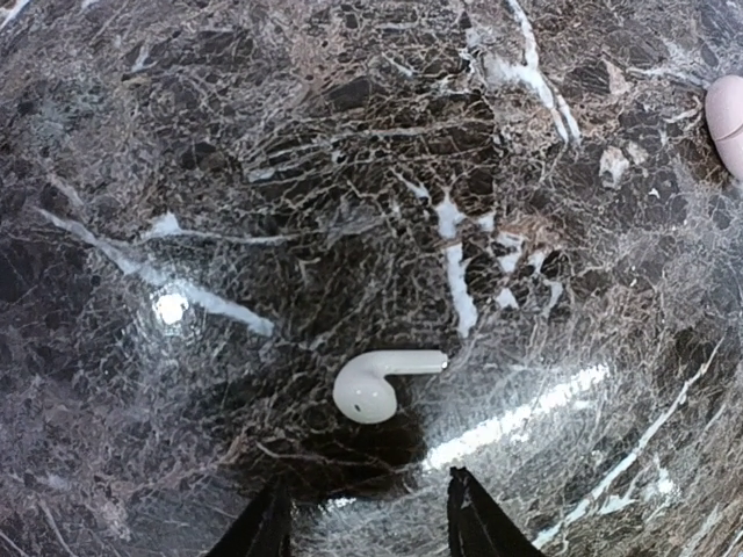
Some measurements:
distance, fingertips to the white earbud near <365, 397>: 25 mm
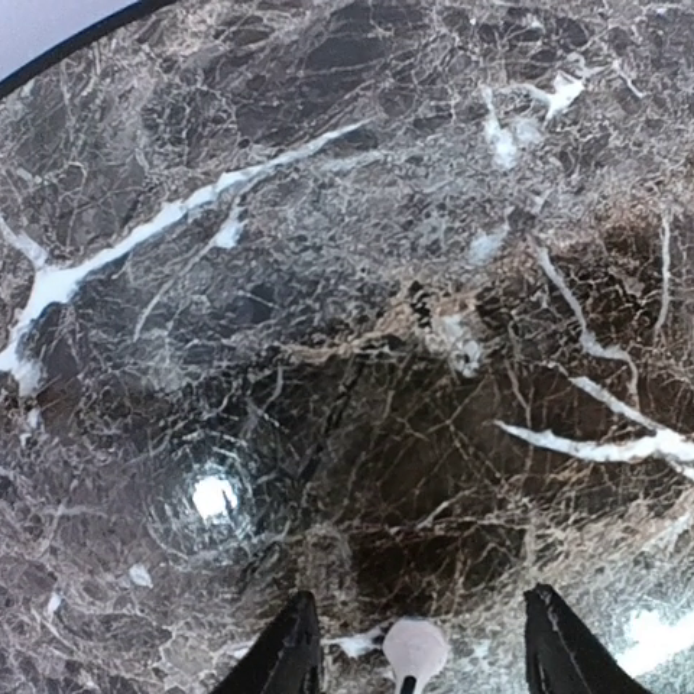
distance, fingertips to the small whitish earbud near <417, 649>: 32 mm
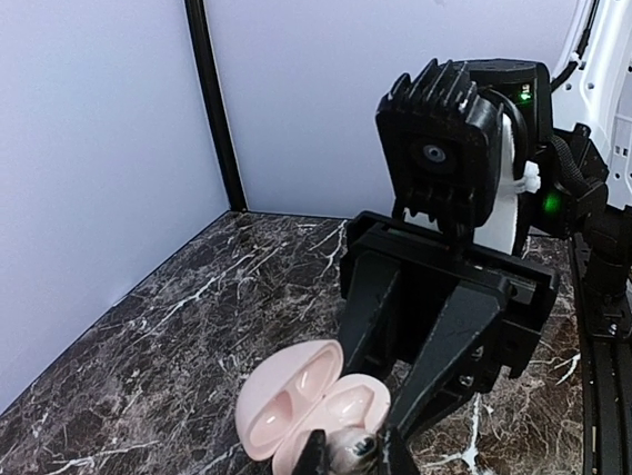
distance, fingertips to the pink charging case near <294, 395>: 25 mm
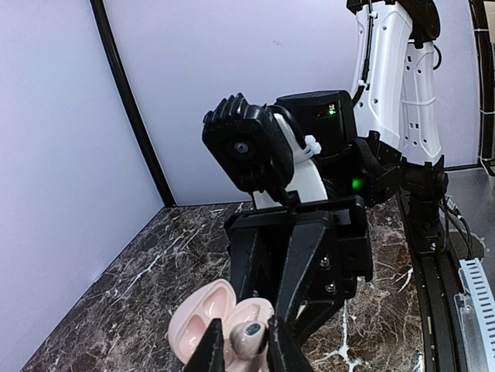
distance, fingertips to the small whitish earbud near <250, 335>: 10 mm
